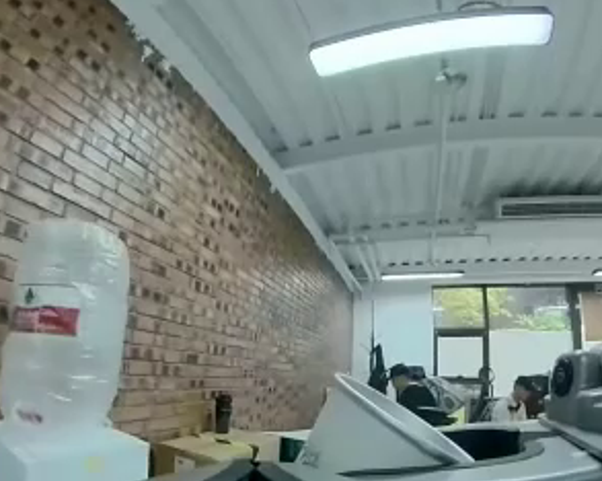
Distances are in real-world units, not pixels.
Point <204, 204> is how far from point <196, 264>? Just about 0.3 m.
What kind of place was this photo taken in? It looks like an indoor workspace with a brick wall and a white metal ceiling.
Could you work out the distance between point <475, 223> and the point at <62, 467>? Close to 3.6 m.
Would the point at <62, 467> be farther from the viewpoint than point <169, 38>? no
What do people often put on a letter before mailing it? A postage stamp
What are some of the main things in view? Large wrapped bundle, white cone-shaped container, cardboard boxes, ceiling lights, windows, people
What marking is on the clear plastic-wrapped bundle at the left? A white and red label
